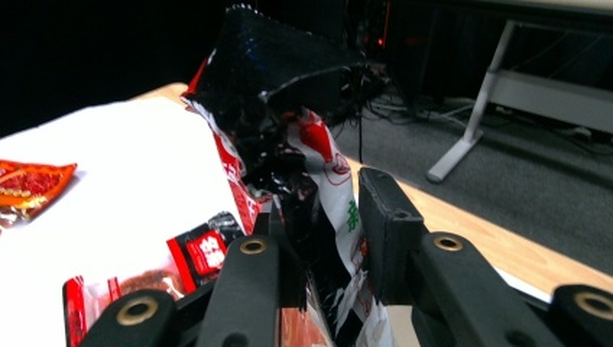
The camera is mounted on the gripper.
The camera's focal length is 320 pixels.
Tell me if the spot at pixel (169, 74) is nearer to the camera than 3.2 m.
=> Yes
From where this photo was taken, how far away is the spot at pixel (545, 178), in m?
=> 1.40 m.
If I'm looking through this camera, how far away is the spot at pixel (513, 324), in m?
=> It's roughly 0.05 m from the lens.
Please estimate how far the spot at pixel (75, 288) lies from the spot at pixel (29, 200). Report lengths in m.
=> Around 0.16 m.
